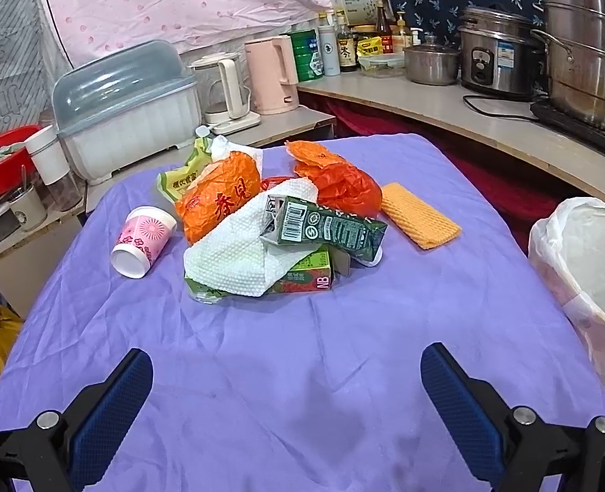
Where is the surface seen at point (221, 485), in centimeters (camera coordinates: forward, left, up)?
(19.6, 5.8, -17.9)

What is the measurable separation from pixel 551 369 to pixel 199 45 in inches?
45.50

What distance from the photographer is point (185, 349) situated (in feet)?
0.981

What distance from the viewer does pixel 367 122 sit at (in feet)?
2.805

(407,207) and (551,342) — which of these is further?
(407,207)

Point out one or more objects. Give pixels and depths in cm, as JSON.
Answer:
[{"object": "covered dish rack", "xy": [127, 112], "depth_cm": 68.5}, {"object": "green box", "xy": [310, 276], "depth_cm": 33.0}, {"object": "purple-covered table", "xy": [283, 413], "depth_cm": 24.2}, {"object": "pink paper cup", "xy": [143, 240], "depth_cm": 37.8}, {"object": "white paper towel", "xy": [240, 252], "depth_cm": 32.1}, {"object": "dark green carton", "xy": [326, 227], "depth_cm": 30.9}]

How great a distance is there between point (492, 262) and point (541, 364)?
0.141m

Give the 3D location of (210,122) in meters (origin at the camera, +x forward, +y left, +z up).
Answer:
(0.894, 0.266, 0.362)

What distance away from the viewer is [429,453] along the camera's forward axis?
0.201 metres

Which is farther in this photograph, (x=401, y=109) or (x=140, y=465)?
(x=401, y=109)

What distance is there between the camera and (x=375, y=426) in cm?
22.6

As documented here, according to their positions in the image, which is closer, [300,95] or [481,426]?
[481,426]

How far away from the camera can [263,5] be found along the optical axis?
931 millimetres

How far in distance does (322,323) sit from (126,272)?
10.23 inches

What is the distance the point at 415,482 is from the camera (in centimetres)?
18.6

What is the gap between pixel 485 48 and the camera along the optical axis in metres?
0.689

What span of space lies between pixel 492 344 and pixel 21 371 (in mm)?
526

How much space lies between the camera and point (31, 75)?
61.7cm
